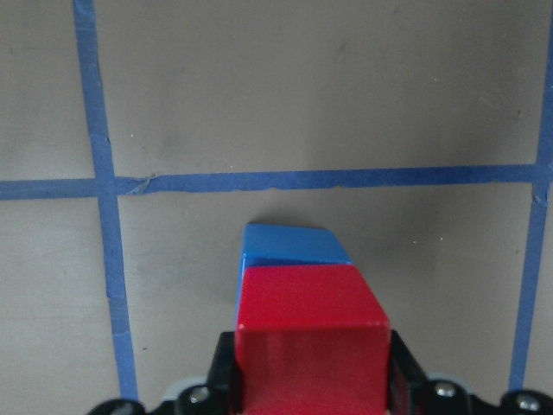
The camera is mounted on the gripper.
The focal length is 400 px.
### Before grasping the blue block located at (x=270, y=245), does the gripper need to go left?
Yes

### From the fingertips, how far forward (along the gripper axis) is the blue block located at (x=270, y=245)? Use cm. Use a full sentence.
Moving straight along its axis, the tool tip reaches the level of the blue block located at (x=270, y=245) after 2.8 cm.

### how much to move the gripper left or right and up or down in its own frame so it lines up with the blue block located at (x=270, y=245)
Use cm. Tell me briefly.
Go 1.6 cm to the left and 3.9 cm up.

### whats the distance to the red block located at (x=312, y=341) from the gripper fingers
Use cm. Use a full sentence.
From the fingertips, the distance to the red block located at (x=312, y=341) comes to 3.8 cm.

